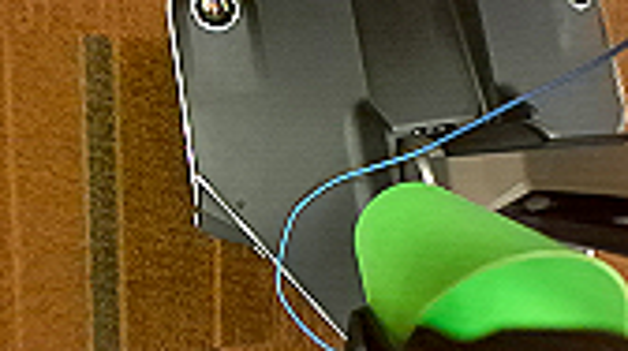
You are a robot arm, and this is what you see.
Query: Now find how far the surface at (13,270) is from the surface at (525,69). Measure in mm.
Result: 925 millimeters
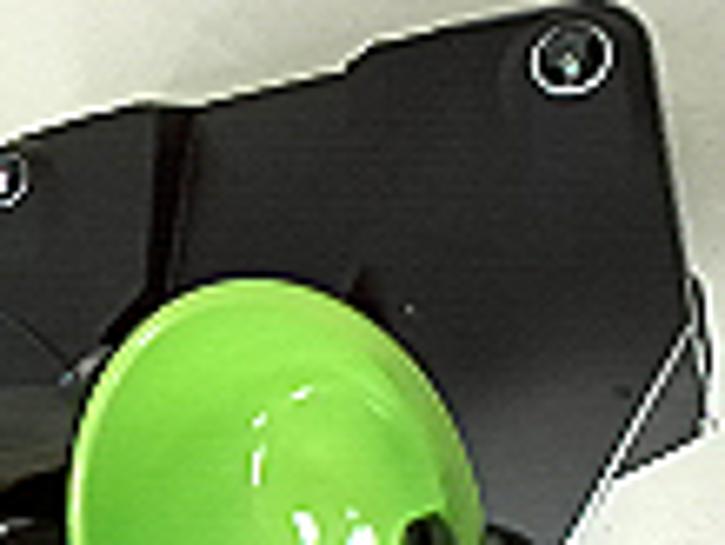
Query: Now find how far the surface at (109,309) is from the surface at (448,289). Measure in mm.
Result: 305 millimeters
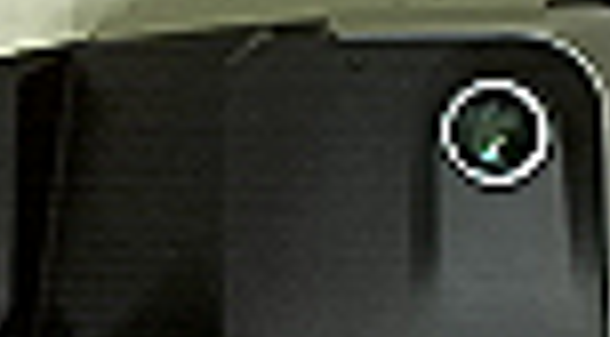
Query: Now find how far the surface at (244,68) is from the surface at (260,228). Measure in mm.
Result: 97 millimeters
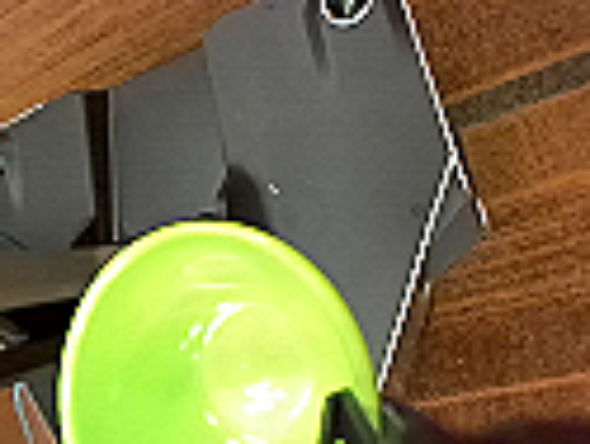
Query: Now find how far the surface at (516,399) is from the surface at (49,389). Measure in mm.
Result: 643 millimeters
